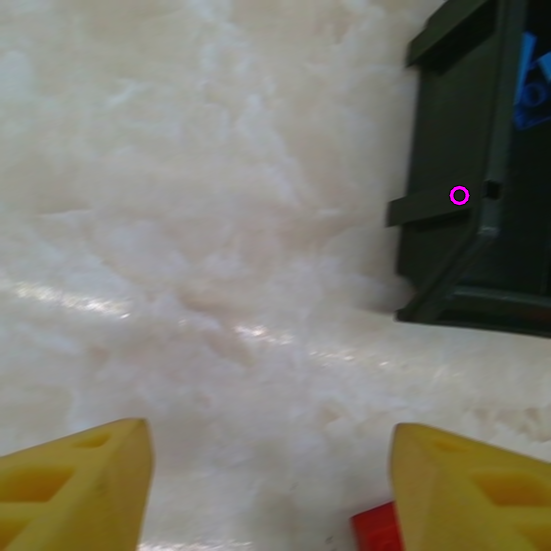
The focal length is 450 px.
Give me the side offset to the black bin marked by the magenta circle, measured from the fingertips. right 7.7 centimetres
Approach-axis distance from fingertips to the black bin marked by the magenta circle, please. 11.3 centimetres
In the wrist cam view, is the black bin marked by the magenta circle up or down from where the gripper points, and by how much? up 2.2 centimetres
